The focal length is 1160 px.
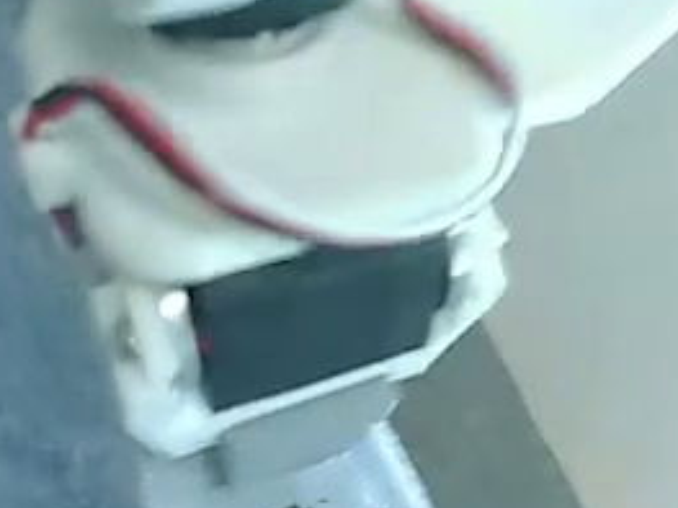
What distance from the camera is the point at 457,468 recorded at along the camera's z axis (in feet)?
1.765

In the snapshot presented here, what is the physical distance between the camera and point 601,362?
0.614 meters

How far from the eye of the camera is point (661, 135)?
625 mm

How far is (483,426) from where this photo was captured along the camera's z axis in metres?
0.582

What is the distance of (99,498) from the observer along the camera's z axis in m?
0.380

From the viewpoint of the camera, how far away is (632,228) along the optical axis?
2.042ft

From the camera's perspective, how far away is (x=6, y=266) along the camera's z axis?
1.418 feet

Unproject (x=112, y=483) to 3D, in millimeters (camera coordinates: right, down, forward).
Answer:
(-75, 77, 389)

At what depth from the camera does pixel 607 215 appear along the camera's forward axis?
25.05 inches

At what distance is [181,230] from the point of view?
7.31 inches

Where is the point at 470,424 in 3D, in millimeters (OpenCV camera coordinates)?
(66, 85, 575)
